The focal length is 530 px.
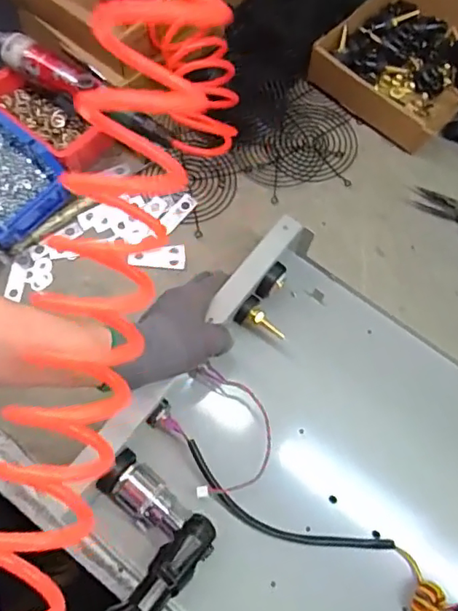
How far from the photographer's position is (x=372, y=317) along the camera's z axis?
21.54 inches

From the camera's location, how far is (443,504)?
0.498 metres

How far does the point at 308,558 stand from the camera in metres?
0.476

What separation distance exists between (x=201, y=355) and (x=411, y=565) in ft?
0.825

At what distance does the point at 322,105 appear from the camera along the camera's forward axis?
0.642 m

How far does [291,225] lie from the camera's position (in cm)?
50.4

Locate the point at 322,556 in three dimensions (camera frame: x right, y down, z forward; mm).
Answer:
(80, 212, 476)

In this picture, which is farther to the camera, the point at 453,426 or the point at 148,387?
the point at 453,426

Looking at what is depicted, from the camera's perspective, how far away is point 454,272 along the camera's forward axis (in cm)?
58.0

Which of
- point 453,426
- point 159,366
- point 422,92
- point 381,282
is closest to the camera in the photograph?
point 159,366

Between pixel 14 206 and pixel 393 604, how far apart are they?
0.518m

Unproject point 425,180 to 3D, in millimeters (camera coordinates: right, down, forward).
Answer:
(233, -149, 611)

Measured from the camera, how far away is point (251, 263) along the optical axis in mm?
491

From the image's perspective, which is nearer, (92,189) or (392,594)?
(392,594)

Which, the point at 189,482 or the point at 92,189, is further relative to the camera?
the point at 92,189

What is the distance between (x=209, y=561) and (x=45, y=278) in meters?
0.320

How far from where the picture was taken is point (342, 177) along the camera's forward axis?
61.4 centimetres

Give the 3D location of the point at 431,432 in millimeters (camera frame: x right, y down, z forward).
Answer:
(193, 119, 516)

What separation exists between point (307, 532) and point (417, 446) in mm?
131

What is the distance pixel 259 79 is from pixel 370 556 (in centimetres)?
52.4

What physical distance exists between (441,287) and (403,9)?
39.0cm

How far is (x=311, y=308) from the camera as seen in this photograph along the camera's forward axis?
54.9 centimetres

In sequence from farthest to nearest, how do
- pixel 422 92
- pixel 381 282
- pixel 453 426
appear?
pixel 422 92 > pixel 381 282 > pixel 453 426
